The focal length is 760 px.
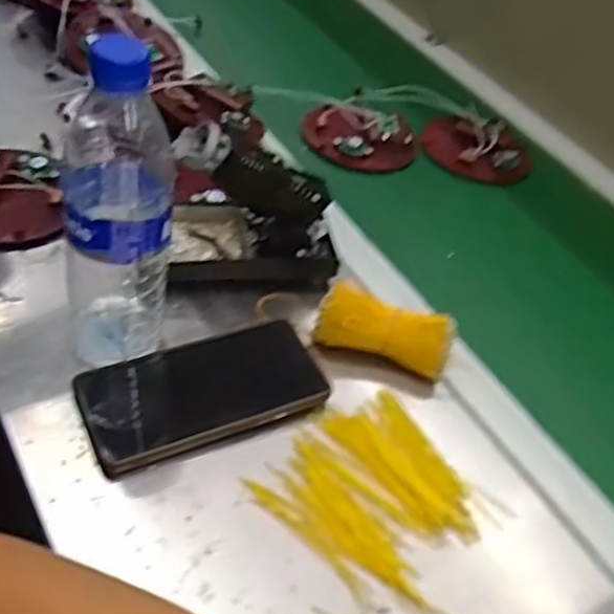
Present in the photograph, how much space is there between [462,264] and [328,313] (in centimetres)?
43.2

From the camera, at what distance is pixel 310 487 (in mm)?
493

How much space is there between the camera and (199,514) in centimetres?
46.6

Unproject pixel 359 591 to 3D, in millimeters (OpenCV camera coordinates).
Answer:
(31, 167, 447)

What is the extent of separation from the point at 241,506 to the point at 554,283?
1.954 feet

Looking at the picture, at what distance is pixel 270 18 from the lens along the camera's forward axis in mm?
1344

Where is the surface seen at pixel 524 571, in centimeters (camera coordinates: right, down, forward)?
(13.6, 16.6, 47.9)

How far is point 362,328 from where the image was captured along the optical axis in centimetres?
56.4

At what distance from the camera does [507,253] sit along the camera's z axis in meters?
0.930

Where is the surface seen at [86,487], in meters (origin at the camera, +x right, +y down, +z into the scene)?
(-0.136, 0.112, 0.470)

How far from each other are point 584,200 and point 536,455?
0.405m

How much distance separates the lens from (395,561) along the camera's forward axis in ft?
1.523

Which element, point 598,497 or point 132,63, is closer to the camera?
point 132,63

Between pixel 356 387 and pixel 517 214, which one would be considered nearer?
pixel 356 387

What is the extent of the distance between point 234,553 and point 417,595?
0.365 feet

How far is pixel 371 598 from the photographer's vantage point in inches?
17.52

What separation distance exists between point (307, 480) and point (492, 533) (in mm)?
125

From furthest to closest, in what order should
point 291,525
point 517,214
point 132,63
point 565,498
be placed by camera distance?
point 517,214 > point 565,498 > point 291,525 > point 132,63

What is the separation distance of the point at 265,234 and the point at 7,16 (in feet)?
1.739

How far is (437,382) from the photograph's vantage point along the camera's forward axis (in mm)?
591

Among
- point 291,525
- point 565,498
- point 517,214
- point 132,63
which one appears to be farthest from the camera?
point 517,214

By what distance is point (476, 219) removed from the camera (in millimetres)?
913

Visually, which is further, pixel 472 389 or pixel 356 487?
pixel 472 389
